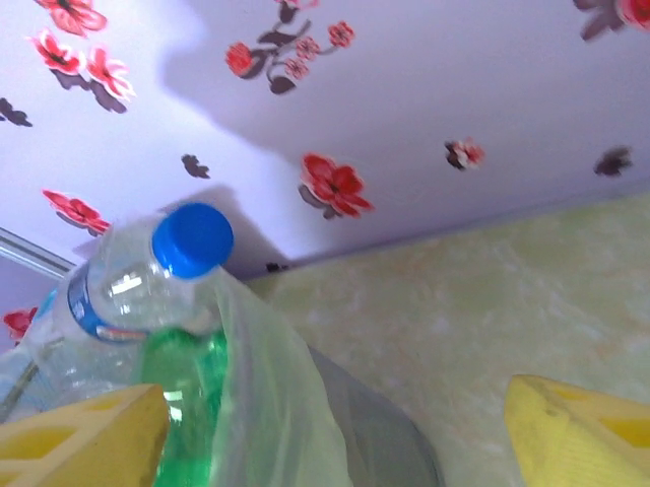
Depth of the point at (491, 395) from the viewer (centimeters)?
36.9 cm
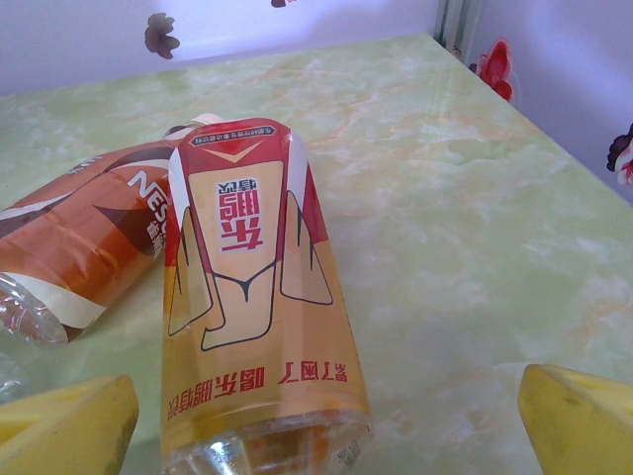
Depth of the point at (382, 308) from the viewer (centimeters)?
18.8 cm
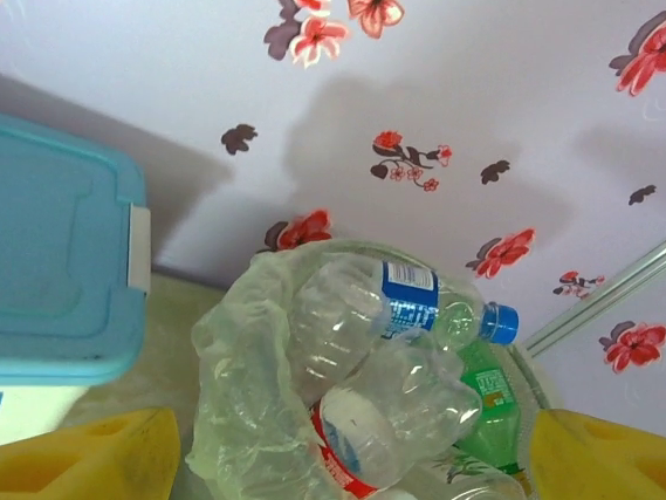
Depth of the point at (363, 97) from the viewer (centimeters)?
50.2 cm
